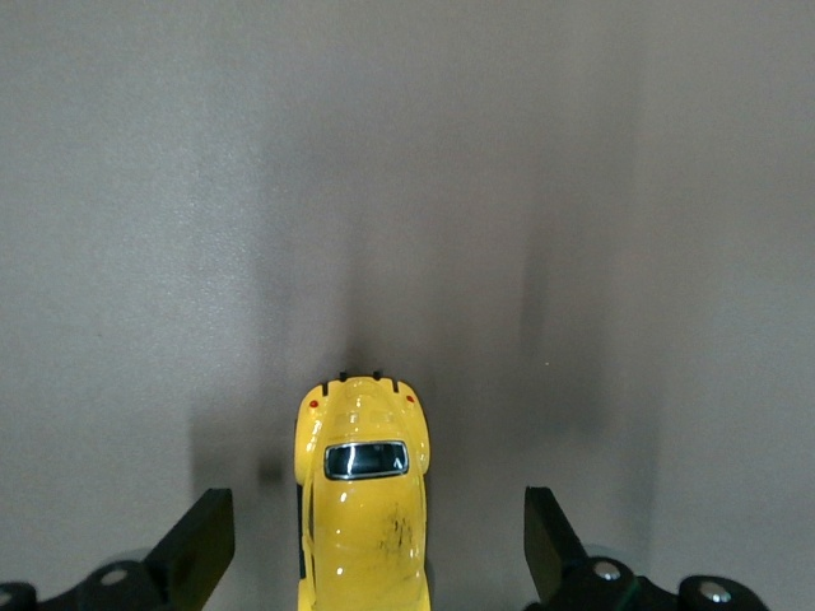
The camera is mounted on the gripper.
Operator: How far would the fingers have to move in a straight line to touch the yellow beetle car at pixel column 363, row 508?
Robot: 1.6 centimeters
